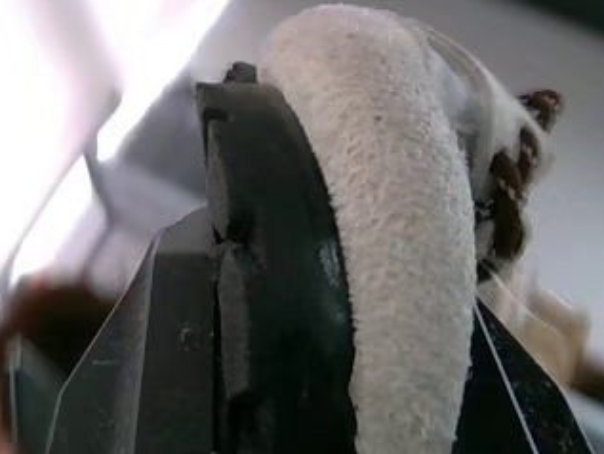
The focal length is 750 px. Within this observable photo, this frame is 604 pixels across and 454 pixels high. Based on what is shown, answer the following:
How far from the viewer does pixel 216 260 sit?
75mm

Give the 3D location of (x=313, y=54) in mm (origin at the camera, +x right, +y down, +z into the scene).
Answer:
(1, -19, 80)

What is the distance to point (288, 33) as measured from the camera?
8.6cm

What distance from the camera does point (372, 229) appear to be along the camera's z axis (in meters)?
0.067

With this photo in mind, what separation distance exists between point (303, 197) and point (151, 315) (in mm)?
18

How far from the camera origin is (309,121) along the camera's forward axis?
0.076m

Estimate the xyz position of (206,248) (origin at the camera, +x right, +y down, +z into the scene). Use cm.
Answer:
(-1.0, 0.2, 7.8)

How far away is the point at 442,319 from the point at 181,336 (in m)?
0.022

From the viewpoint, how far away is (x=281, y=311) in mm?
65

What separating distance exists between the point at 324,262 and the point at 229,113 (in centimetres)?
2.0

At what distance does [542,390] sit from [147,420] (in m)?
0.035

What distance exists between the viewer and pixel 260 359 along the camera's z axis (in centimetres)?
6.3

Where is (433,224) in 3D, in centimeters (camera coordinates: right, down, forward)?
(1.1, 0.0, 6.6)

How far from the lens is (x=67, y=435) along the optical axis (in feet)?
0.201

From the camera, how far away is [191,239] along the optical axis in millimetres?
80

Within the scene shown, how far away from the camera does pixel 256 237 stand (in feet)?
0.223
